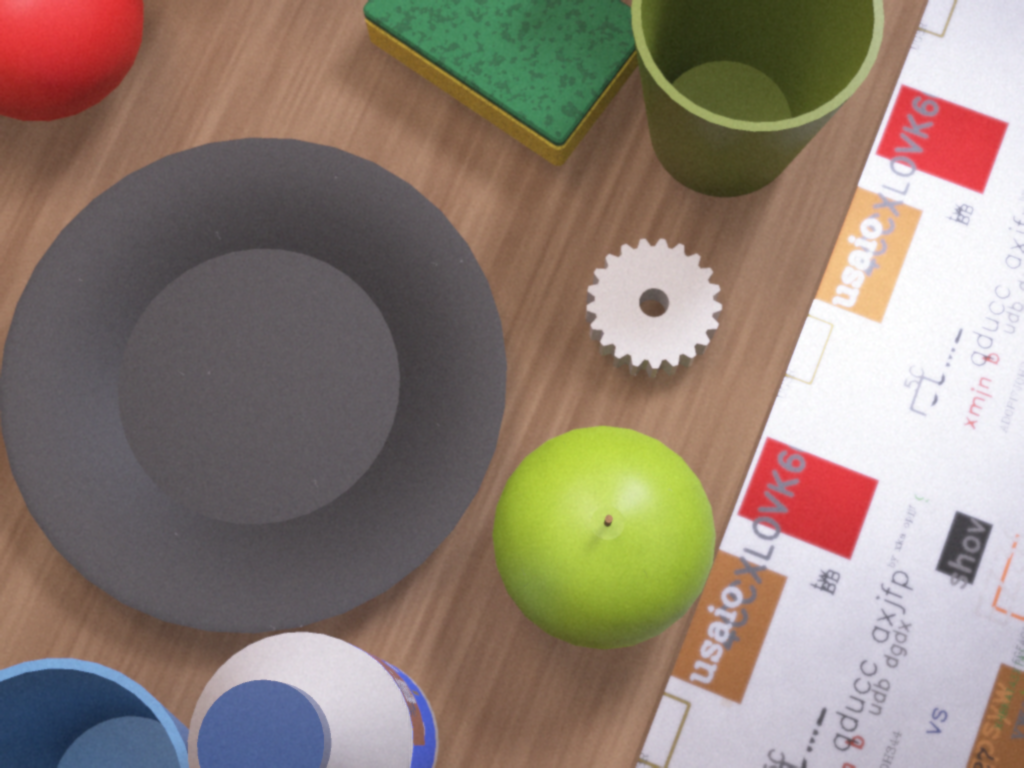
Say which is more distant from the camera: the sponge located at (516, 60) or point (694, 724).
Answer: Point (694, 724).
Say which is more distant from the camera: point (869, 658) or the plate located at (253, 385).
Answer: Point (869, 658).
Range to the cup located at (747, 82)? Round it.
Answer: 23 inches.
Guess how far point (684, 201) is from the lens. Round it.
Answer: 23 inches.
Estimate the distance that separates the gear located at (663, 286) and the plate located at (253, 385). Round it.
Answer: 6 inches.
